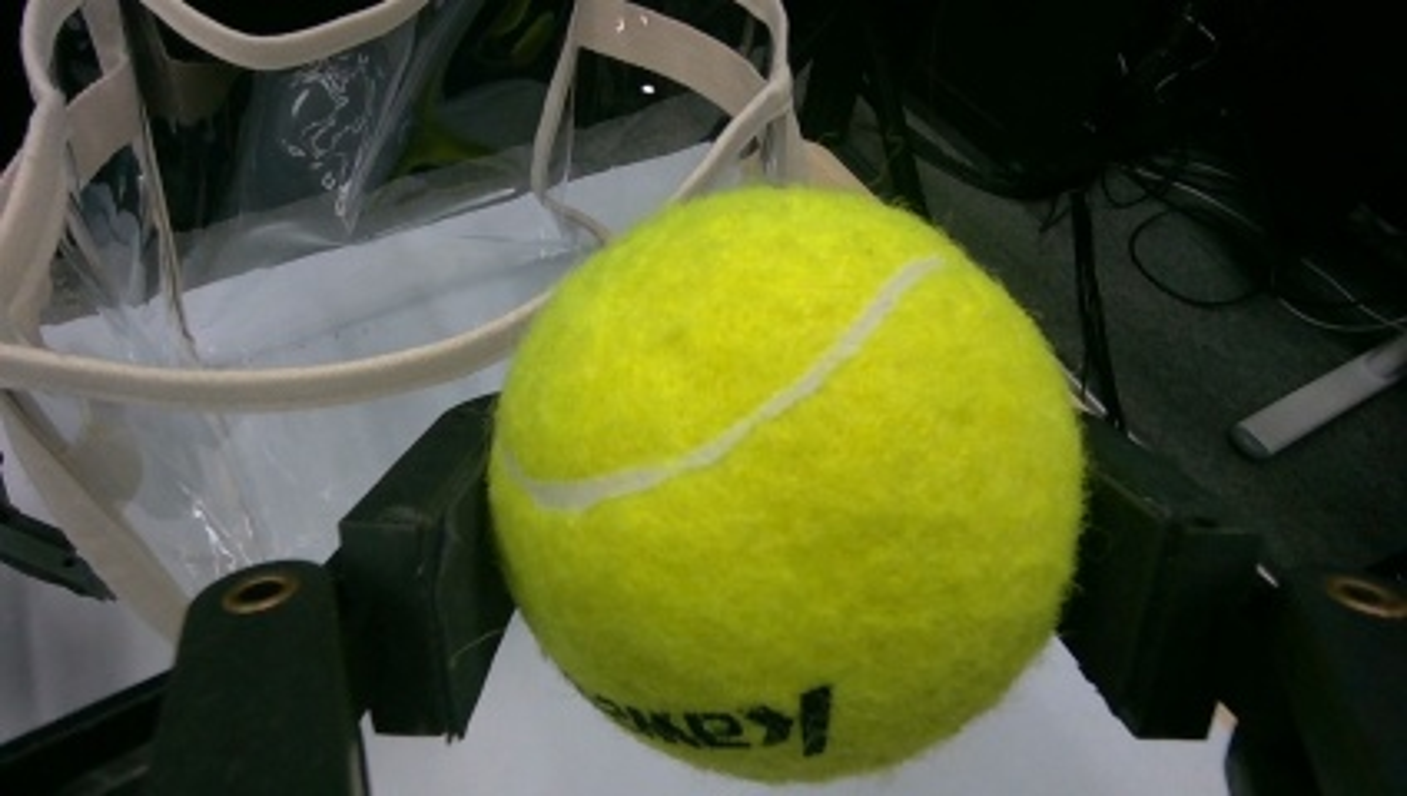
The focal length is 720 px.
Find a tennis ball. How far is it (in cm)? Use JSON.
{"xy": [788, 465], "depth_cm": 6.0}
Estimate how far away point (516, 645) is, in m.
0.313
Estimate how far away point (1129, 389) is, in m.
1.250
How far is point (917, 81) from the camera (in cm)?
142.8
